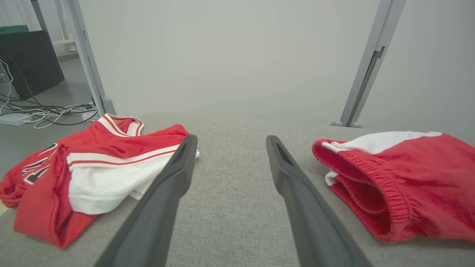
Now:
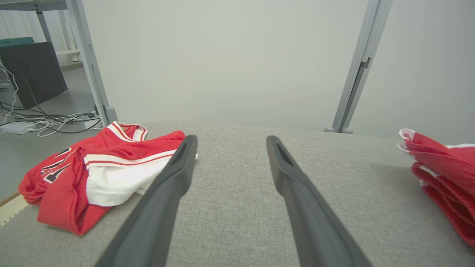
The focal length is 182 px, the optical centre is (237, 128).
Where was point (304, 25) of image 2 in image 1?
[315, 10]
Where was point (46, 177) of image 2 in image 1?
[26, 178]
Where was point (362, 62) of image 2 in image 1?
[375, 51]
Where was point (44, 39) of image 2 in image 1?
[40, 27]
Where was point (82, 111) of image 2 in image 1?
[79, 102]
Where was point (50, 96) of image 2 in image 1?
[47, 86]
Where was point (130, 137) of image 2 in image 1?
[124, 131]
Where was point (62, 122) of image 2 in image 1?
[59, 114]
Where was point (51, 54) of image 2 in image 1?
[47, 43]
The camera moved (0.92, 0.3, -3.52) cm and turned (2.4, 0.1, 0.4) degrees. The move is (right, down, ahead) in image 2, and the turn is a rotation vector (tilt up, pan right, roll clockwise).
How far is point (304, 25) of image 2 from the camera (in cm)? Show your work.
Match in image 1: (315, 10)
Lens distortion: small
Corrected for the turn = (315, 10) rotated by (-2.4, -0.1, -0.4) degrees = (312, 20)
Shift in x = 312 − 304 = 8 px, too small to triangulate
Estimated depth ≈ 55.8 cm
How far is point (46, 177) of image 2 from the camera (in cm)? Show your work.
Match in image 1: (26, 178)
Lens distortion: too large to triangulate
Estimated depth ≈ 22.8 cm
